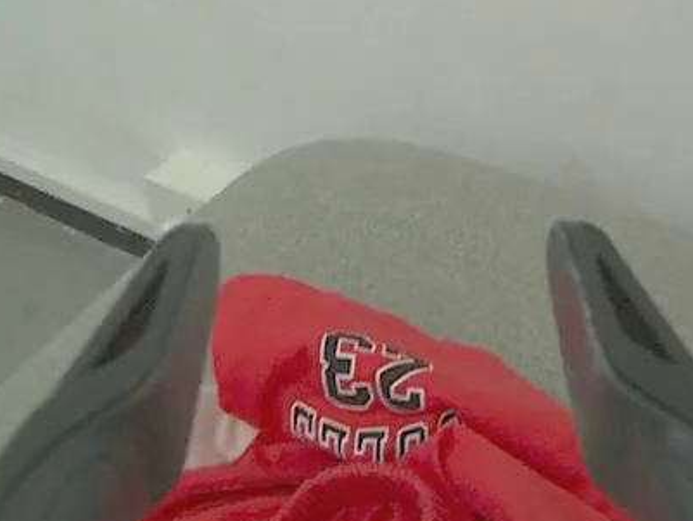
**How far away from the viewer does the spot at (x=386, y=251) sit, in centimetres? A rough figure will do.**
38 cm

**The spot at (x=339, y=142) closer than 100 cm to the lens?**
yes

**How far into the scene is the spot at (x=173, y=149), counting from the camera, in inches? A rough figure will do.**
35 in

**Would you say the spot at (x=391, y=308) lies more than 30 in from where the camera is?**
no

